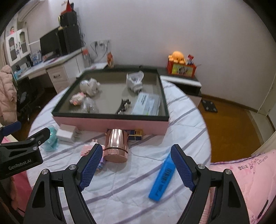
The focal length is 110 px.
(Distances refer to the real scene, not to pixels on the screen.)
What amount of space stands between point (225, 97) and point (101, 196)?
2.188 m

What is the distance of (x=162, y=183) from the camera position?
15.2 centimetres

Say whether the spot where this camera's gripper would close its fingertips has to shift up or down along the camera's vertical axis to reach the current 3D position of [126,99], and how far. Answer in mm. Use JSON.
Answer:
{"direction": "up", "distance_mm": 90}

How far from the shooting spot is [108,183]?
162 millimetres

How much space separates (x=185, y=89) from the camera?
3.578 ft

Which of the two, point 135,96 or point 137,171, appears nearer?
point 137,171

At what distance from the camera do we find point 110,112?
0.909ft

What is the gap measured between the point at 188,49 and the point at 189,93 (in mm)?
602

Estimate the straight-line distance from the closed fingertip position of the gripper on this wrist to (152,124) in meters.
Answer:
0.089

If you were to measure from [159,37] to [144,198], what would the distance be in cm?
141.4

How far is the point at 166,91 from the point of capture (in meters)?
0.343

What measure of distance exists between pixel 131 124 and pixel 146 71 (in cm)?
23.5

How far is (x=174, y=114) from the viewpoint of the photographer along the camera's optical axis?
273mm

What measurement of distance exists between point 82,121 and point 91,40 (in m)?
1.419

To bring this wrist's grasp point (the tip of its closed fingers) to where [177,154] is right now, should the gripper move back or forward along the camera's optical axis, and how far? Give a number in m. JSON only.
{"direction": "back", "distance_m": 0.035}

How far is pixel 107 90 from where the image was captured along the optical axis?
345 mm

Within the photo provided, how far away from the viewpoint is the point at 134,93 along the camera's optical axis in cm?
33.0

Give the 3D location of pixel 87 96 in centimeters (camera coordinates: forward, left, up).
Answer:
(32.4, 15.9, 7.1)

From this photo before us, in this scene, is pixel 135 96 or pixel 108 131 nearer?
pixel 108 131

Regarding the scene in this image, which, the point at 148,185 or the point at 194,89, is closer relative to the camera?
the point at 148,185

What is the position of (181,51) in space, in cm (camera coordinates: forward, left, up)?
(107.1, -57.6, 84.7)

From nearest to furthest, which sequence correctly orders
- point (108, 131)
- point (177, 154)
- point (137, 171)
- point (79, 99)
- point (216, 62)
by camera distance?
1. point (177, 154)
2. point (137, 171)
3. point (108, 131)
4. point (79, 99)
5. point (216, 62)

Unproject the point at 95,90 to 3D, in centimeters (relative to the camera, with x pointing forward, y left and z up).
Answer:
(32.2, 13.1, 9.0)

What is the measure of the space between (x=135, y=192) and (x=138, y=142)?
0.104 meters

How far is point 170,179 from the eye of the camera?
157 mm

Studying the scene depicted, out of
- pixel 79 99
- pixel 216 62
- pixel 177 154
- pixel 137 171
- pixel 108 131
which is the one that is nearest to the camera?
pixel 177 154

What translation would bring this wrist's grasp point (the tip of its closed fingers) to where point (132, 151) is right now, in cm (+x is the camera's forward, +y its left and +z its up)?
(7.8, 0.8, -3.1)
